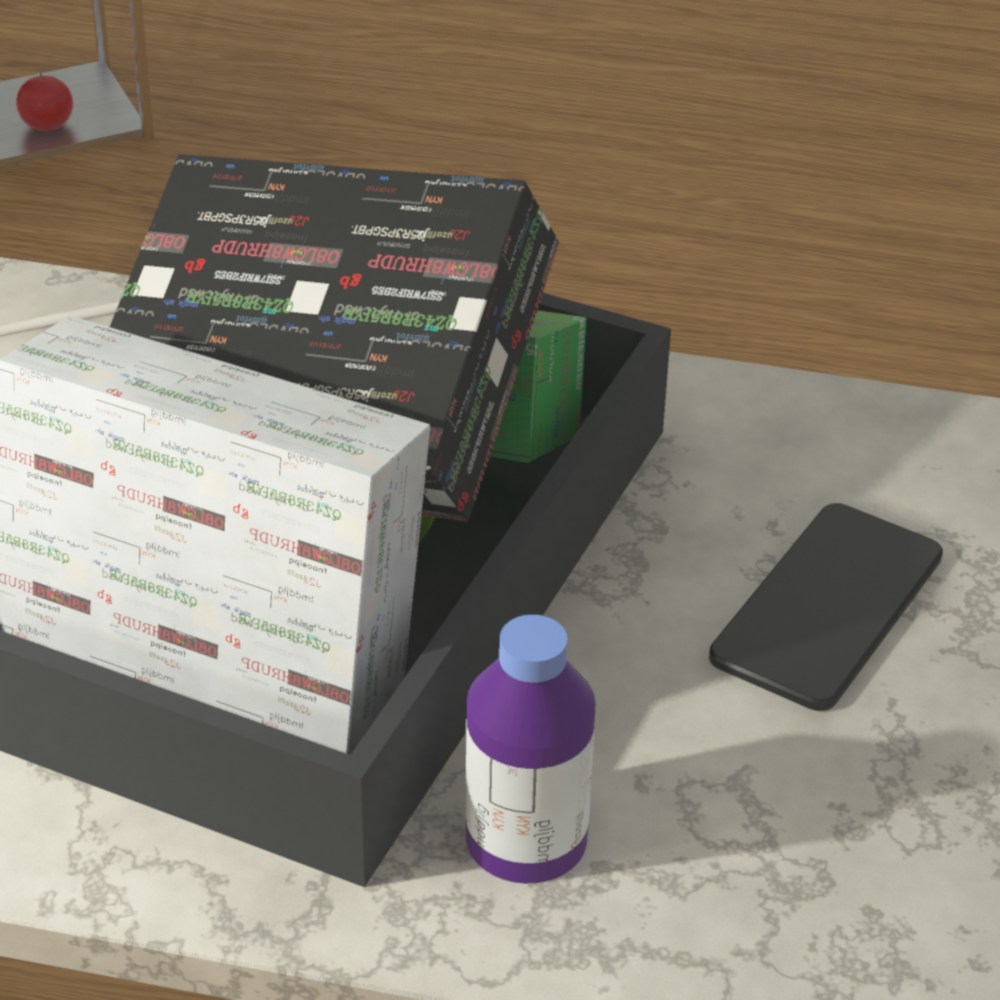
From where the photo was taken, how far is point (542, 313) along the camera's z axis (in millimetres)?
1297

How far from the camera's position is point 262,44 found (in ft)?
10.078

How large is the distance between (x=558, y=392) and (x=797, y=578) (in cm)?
16.3

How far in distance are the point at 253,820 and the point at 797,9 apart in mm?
2269

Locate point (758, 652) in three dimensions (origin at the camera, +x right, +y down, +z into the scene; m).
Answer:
(0.134, 0.079, 1.220)

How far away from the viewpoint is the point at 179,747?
43.43 inches

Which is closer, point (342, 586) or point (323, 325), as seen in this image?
point (342, 586)

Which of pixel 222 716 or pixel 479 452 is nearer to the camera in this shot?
pixel 222 716

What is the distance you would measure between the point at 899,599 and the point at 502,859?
0.932 feet

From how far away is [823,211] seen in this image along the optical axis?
2.794m

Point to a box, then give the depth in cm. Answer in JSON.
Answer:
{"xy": [354, 291], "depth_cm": 119.6}

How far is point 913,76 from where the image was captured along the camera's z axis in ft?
9.963

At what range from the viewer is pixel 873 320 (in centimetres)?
262.8

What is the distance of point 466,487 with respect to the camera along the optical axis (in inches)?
46.21

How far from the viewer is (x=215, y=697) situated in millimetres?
1149

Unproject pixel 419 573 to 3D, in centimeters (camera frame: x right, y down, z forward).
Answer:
(-4.3, 4.0, 127.0)

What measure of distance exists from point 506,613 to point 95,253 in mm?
1620

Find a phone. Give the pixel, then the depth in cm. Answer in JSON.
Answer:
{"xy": [826, 606], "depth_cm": 124.8}

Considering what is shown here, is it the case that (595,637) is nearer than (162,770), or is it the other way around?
(162,770)
